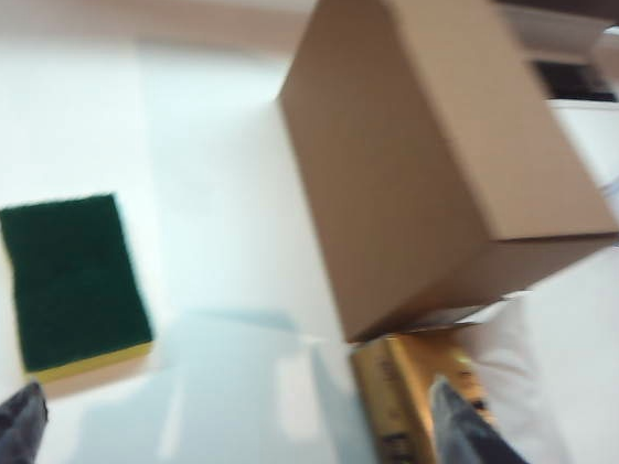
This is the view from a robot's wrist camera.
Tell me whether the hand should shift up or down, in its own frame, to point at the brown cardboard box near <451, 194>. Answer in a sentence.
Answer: In the end effector's frame, the vertical direction toward the brown cardboard box near <451, 194> is down.
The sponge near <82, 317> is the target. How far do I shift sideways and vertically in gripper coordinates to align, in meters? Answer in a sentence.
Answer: The alignment correction needed for the sponge near <82, 317> in the end effector's frame is 0.108 meters to the left and 0.117 meters down.
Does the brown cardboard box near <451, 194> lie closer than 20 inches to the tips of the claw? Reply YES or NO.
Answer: YES.
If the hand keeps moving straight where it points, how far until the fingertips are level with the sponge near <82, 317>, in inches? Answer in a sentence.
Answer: Ignoring sideways offset, the sponge near <82, 317> is ahead of the fingertips along the approach axis by 5.9 inches.
